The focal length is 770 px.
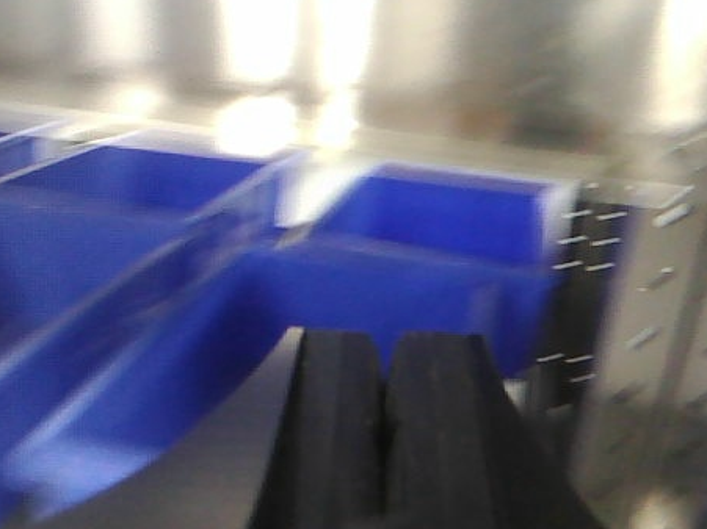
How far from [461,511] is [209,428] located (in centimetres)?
2.9

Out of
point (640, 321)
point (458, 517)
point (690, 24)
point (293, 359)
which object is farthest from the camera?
point (640, 321)

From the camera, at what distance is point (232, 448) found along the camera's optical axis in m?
0.08

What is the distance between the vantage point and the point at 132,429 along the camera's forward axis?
76.1 cm

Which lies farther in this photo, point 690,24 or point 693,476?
point 693,476

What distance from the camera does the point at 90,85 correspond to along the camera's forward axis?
414mm

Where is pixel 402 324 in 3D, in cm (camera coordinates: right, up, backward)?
(6.1, -7.5, -96.8)

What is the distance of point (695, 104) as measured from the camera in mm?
391

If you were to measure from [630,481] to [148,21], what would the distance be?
0.53m

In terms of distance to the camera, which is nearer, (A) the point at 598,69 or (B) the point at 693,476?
(A) the point at 598,69

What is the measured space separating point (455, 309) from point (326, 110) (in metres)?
0.59

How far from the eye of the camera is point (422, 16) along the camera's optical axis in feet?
1.16

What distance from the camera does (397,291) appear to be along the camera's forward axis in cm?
94.5

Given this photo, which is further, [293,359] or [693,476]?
[693,476]

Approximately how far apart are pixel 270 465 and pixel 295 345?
3.2cm

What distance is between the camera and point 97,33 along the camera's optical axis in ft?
1.31

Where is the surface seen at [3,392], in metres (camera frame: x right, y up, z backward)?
(-0.325, -0.118, -0.740)

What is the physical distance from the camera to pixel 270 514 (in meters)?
0.08

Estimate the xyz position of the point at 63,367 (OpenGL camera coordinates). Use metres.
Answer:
(-0.302, -0.106, -0.824)

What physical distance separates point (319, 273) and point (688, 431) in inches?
18.21

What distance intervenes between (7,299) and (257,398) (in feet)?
3.32

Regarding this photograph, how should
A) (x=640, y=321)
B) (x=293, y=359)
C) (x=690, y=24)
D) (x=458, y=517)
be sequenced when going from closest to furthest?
1. (x=458, y=517)
2. (x=293, y=359)
3. (x=690, y=24)
4. (x=640, y=321)

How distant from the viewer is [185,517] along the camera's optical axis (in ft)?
0.23
